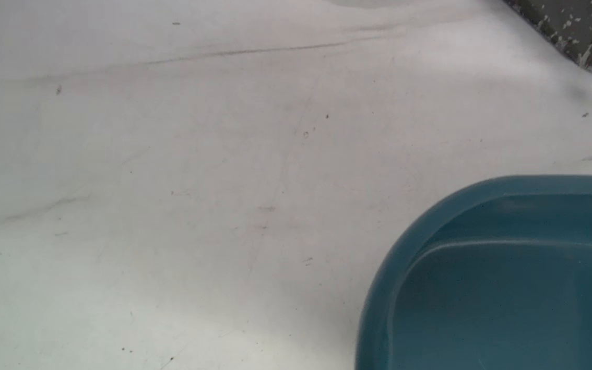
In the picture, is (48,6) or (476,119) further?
(48,6)

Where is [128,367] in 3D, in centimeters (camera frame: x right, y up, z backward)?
(-6.2, -6.8, -15.6)

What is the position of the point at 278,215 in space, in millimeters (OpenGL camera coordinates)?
(-6, -13, -158)

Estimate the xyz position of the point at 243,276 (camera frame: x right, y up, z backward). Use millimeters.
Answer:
(-20, -36, -156)

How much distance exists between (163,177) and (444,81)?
0.129 m

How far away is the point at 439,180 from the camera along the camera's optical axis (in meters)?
0.152

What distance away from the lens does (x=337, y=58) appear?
0.540 feet

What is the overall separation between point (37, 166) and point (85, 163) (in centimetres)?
1.7

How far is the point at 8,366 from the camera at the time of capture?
0.160 meters

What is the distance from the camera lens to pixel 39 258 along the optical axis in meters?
0.165

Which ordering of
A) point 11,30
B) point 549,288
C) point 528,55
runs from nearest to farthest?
point 549,288 → point 528,55 → point 11,30

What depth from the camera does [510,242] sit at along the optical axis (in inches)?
5.52

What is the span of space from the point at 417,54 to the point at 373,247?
0.287 feet

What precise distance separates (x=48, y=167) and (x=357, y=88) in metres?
0.127

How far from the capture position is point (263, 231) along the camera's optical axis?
6.20 inches

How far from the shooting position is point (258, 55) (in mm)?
168

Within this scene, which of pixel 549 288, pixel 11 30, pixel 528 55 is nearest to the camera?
pixel 549 288

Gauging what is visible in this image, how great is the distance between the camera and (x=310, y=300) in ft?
0.496

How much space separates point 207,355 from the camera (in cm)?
15.3

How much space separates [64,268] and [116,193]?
32 mm

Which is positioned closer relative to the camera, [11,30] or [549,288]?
[549,288]

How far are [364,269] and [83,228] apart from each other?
0.112 metres
